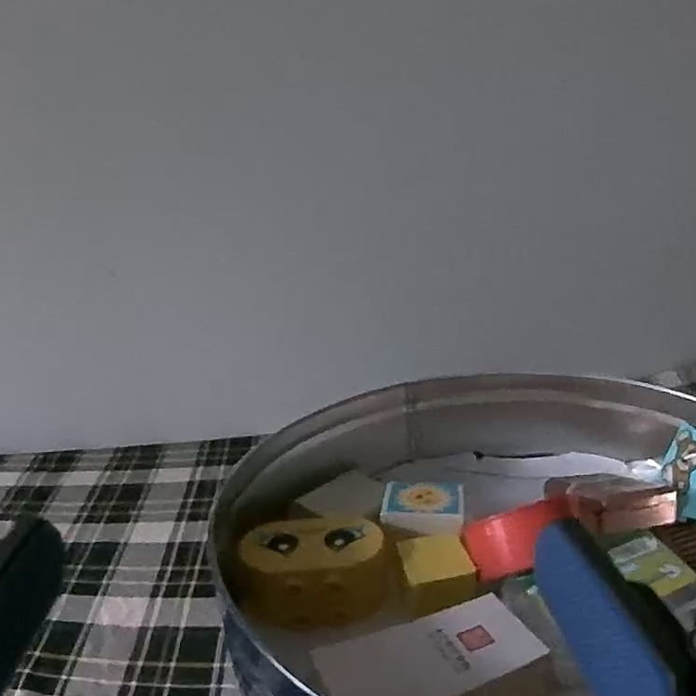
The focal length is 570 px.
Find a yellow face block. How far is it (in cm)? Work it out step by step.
Location: (305, 570)
Opposite edges: (240, 579), (386, 566)
Size in the image = √((386 - 240)² + (579 - 566)²) = 147 px
Actual size ≈ 6.1 cm
Distance = focal length × actual size / size in the image = 570 × 6.1 / 147 = 23.7 cm
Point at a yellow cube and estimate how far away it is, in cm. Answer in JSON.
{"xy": [440, 578], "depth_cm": 21.4}
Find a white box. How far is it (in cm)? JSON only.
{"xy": [455, 670], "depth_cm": 16.5}
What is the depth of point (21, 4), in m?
0.33
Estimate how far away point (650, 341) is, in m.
0.43
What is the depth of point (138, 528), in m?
0.33
